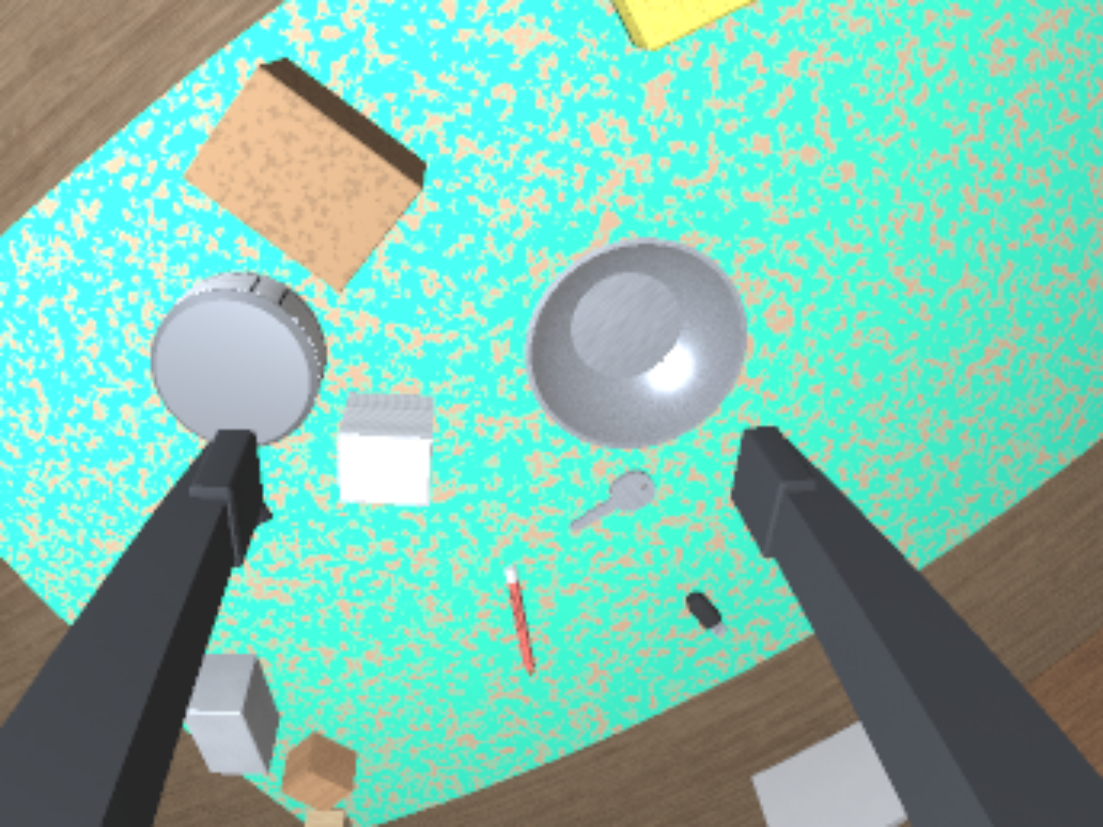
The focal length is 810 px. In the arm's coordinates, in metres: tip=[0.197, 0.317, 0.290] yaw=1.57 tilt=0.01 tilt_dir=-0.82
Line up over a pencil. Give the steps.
Pencil: pixel (521, 620)
Where the gripper would land: (465, 153)
Error right in the image ~ 0.039 m
Error up in the image ~ -0.277 m
Image right, in the arm's axes = (cos(yaw), sin(yaw)) = (cos(1.57), sin(1.57)) = (0.001, 1.000)
Image up, in the arm's axes = (-sin(yaw), cos(yaw)) = (-1.000, 0.001)
Move = error right * image right + error up * image up = 0.039 * (0.001, 1.000) + (-0.277) * (-1.000, 0.001) = (0.277, 0.039) m
Target = tip + move = (0.197, 0.317) + (0.277, 0.039) = (0.474, 0.356) m
Distance to move = sqrt(0.277**2 + 0.039**2) = 0.280 m
Lined up to begin with (within 0.02 m)? 0.280 >= 0.02, so no
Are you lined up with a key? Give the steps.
Key: pixel (623, 495)
Where the gripper would land: (465, 153)
Error right in the image ~ 0.091 m
Error up in the image ~ -0.187 m
Image right, in the arm's axes = (cos(yaw), sin(yaw)) = (cos(1.57), sin(1.57)) = (0.001, 1.000)
Image up, in the arm's axes = (-sin(yaw), cos(yaw)) = (-1.000, 0.001)
Move = error right * image right + error up * image up = 0.091 * (0.001, 1.000) + (-0.187) * (-1.000, 0.001) = (0.187, 0.091) m
Target = tip + move = (0.197, 0.317) + (0.187, 0.091) = (0.384, 0.408) m
Distance to move = sqrt(0.187**2 + 0.091**2) = 0.208 m
Lined up (within 0.02 m)? 0.208 >= 0.02, so no
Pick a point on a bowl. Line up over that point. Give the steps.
Bowl: pixel (636, 344)
Where the gripper would land: (465, 153)
Error right in the image ~ 0.088 m
Error up in the image ~ -0.095 m
Image right, in the arm's axes = (cos(yaw), sin(yaw)) = (cos(1.57), sin(1.57)) = (0.001, 1.000)
Image up, in the arm's axes = (-sin(yaw), cos(yaw)) = (-1.000, 0.001)
Move = error right * image right + error up * image up = 0.088 * (0.001, 1.000) + (-0.095) * (-1.000, 0.001) = (0.095, 0.088) m
Target = tip + move = (0.197, 0.317) + (0.095, 0.088) = (0.292, 0.405) m
Distance to move = sqrt(0.095**2 + 0.088**2) = 0.129 m
Lined up to begin with (within 0.02 m)? 0.129 >= 0.02, so no
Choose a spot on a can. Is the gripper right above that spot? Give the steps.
Can: pixel (238, 357)
Where the gripper would land: (465, 153)
Error right in the image ~ -0.106 m
Error up in the image ~ -0.090 m
Image right, in the arm's axes = (cos(yaw), sin(yaw)) = (cos(1.57), sin(1.57)) = (0.001, 1.000)
Image up, in the arm's axes = (-sin(yaw), cos(yaw)) = (-1.000, 0.001)
Move = error right * image right + error up * image up = -0.106 * (0.001, 1.000) + (-0.090) * (-1.000, 0.001) = (0.090, -0.106) m
Target = tip + move = (0.197, 0.317) + (0.090, -0.106) = (0.287, 0.211) m
Distance to move = sqrt(0.090**2 + (-0.106)**2) = 0.139 m
Lined up (within 0.02 m)? 0.139 >= 0.02, so no
